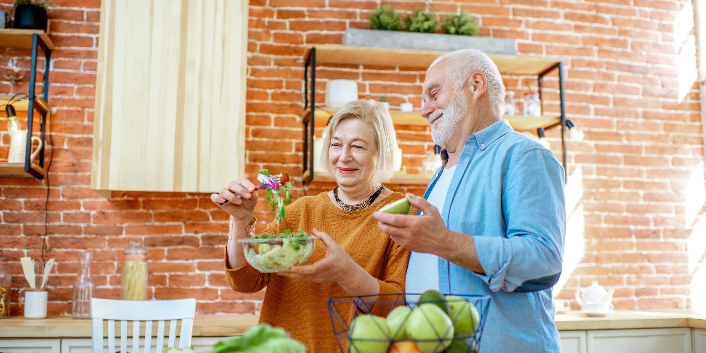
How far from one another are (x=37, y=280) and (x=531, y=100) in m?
2.80

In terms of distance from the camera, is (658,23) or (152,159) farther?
(658,23)

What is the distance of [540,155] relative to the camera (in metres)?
1.21

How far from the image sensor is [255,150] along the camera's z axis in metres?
3.00

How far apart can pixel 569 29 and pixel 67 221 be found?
3154mm

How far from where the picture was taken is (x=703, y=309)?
3273 millimetres

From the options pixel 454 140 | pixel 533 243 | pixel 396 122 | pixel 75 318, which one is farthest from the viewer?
pixel 396 122

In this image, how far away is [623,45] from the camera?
343 cm

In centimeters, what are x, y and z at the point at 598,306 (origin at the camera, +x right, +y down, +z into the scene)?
(127, 67, 276)

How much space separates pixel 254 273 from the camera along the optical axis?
1.51 m

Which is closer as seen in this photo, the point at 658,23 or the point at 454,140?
the point at 454,140

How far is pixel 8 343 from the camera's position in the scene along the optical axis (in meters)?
2.25

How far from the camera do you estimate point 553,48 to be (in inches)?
132

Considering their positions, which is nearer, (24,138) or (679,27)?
(24,138)

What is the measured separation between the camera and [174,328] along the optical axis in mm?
1904

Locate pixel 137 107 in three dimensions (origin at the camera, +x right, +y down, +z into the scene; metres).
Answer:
(-1.03, -0.33, 2.55)

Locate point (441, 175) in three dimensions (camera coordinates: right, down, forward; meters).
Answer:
(0.26, 0.00, 1.60)

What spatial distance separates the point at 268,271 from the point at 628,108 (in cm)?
306

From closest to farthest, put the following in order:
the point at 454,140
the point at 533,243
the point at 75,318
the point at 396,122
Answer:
the point at 533,243 < the point at 454,140 < the point at 75,318 < the point at 396,122

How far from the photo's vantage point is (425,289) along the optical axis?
1331 millimetres

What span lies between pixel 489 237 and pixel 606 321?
1.89 m

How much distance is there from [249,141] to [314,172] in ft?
1.51

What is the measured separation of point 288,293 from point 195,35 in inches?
63.5
